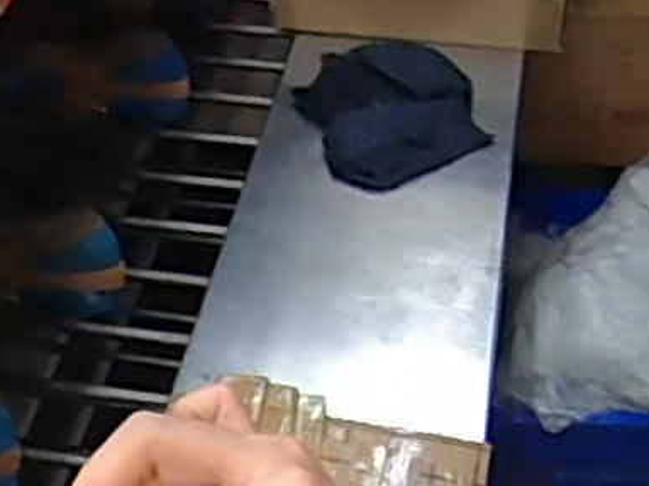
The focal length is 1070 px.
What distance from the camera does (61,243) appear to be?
91.7 centimetres

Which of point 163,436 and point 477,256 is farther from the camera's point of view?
point 477,256

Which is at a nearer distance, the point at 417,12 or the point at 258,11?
the point at 417,12

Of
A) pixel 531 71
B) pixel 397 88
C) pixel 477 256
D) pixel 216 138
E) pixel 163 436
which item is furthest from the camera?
pixel 531 71

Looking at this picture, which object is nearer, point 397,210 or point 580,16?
point 397,210

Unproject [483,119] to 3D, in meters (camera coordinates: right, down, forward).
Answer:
(0.156, -0.121, 1.046)

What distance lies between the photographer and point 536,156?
1.56 meters

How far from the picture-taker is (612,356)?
52.20 inches

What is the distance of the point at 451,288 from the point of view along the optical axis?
0.89m

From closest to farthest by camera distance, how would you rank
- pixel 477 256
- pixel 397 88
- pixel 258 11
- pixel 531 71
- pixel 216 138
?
1. pixel 477 256
2. pixel 397 88
3. pixel 216 138
4. pixel 258 11
5. pixel 531 71

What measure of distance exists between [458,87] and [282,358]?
35.1 centimetres

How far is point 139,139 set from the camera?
3.709ft

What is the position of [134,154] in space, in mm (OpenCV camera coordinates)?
(-203, -95, 1143)

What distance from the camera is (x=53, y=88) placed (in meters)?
1.11

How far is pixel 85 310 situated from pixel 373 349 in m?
0.27

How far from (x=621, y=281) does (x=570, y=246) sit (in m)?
0.09

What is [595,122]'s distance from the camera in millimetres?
1521

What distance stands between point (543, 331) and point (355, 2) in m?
0.50

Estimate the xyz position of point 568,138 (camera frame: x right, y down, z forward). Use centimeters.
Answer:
(35.0, -15.1, 153.6)

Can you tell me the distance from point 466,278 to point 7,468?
15.54 inches

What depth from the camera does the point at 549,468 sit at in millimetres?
1452

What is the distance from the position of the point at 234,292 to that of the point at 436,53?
357 millimetres

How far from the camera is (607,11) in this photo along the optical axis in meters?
1.41
